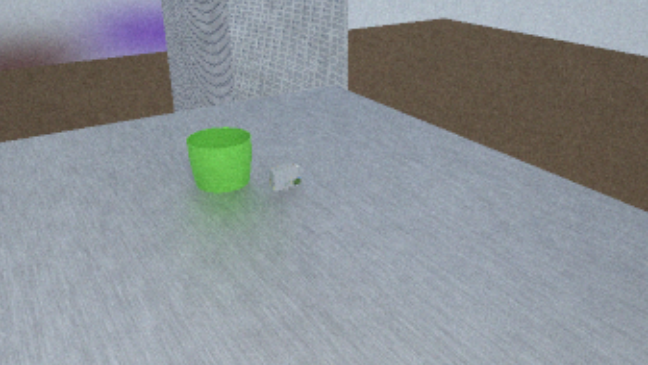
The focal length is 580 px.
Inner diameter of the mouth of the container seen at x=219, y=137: 11.1cm
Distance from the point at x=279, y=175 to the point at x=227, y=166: 9.2cm
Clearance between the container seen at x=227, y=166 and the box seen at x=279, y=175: 4.0cm
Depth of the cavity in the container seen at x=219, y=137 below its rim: 8.3cm
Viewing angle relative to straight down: 65°
